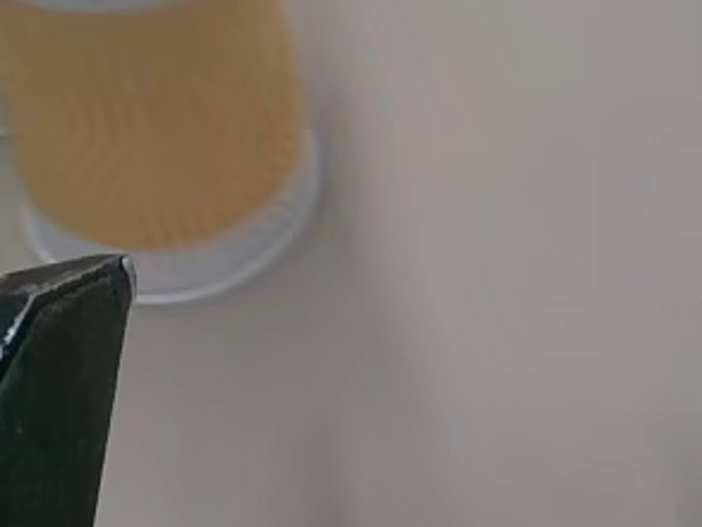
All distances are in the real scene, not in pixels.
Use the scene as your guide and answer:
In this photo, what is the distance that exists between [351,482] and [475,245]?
2.73 inches

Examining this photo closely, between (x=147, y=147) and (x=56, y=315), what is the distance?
0.105 meters

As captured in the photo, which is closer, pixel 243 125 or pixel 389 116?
pixel 243 125

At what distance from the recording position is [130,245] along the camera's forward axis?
20.0 centimetres

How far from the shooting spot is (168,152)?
0.594 ft

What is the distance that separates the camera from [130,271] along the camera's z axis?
10.7 cm

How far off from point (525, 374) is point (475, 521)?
3.7 centimetres

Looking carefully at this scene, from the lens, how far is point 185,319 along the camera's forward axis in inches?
8.81

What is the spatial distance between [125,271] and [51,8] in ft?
0.221

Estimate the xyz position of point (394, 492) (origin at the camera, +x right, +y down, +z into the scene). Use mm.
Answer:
(9, 48, 201)

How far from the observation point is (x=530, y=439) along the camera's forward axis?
0.206 m

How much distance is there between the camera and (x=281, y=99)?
7.68 inches

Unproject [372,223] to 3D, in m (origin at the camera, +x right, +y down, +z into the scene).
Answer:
(0.005, -0.010, 0.240)

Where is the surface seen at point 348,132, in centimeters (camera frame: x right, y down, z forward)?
(-0.1, -3.6, 25.7)

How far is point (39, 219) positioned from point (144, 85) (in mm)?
58

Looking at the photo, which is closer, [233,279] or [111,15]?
[111,15]

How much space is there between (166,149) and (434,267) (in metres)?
0.080

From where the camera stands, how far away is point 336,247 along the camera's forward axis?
236 mm

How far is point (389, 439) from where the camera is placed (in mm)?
208

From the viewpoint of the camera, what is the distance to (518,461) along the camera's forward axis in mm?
204
